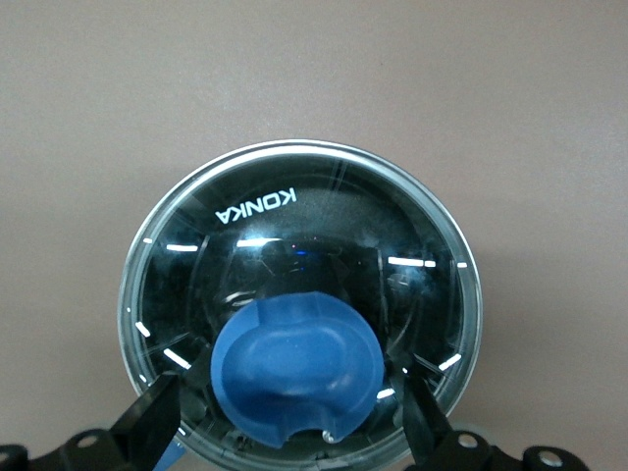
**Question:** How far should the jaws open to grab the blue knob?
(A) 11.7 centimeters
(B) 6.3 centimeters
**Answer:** B

